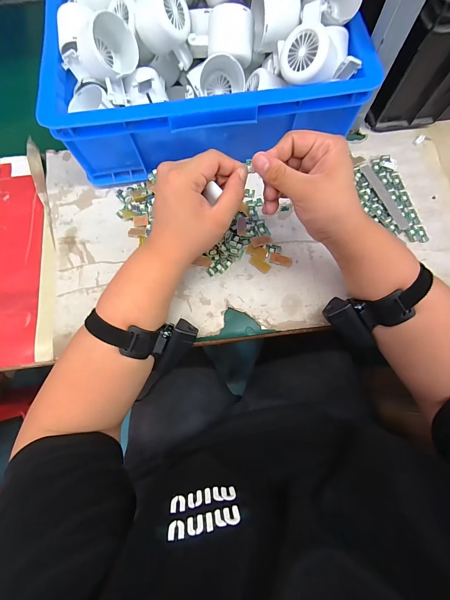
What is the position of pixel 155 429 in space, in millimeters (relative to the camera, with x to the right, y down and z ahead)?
(-125, 233, 495)

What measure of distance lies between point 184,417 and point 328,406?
0.257 metres

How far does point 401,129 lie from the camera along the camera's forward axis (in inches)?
17.95

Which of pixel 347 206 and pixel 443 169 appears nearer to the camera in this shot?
pixel 347 206

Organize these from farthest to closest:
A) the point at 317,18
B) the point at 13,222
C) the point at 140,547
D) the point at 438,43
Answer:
the point at 13,222
the point at 438,43
the point at 317,18
the point at 140,547

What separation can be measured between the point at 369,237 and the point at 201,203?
17.8 centimetres

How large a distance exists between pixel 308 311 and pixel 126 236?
0.951ft

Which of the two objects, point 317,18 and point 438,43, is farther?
point 438,43

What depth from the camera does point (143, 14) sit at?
1.111 feet

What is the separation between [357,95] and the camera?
1.121 feet

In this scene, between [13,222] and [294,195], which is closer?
[294,195]

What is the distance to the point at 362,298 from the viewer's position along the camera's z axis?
327 millimetres

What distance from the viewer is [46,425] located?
0.297 metres

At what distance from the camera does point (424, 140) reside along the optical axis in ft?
1.490

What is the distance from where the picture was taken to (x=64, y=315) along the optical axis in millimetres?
387

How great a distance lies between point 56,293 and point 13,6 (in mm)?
688

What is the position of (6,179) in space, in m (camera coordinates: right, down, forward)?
(-0.361, -0.198, 0.452)

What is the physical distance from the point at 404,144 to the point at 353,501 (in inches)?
20.40

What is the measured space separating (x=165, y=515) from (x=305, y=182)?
0.339 m

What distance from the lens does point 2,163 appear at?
17.87 inches

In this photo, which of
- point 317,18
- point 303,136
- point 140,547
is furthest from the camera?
point 317,18

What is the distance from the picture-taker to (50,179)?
1.475 ft

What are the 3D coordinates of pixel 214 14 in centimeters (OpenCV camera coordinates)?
(-1.3, -34.9, 33.5)
